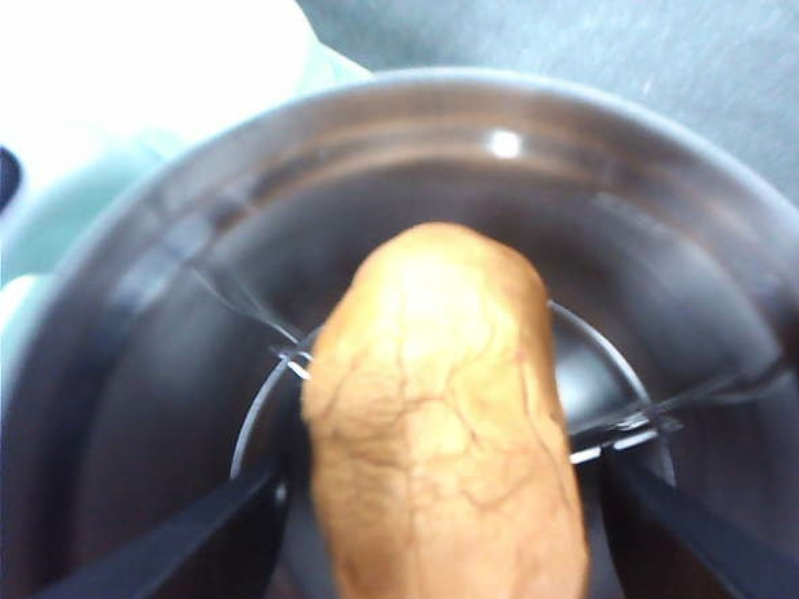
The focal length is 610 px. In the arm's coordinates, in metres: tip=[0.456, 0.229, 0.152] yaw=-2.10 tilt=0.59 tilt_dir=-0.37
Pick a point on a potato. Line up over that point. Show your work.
Potato: at (446, 496)
Where the gripper would land: (448, 468)
Gap right in the picture ≈ 0.002 m
Gap up in the picture ≈ -0.003 m
Picture right, in the arm's axes = (cos(yaw), sin(yaw)) = (cos(-2.10), sin(-2.10)) = (-0.505, -0.863)
Picture up, in the arm's axes = (-sin(yaw), cos(yaw)) = (0.863, -0.505)
Move = gap right · picture right + gap up · picture up = 0.002 · (-0.505, -0.863) + (-0.003) · (0.863, -0.505) = (-0.004, 0.000) m
Target = tip + move = (0.456, 0.229) + (-0.004, 0.000) = (0.452, 0.229) m
Distance to move = √((-0.004)² + 0.000²) = 0.004 m
Lined up to begin with (within 0.02 m)? 0.004 < 0.02, so yes
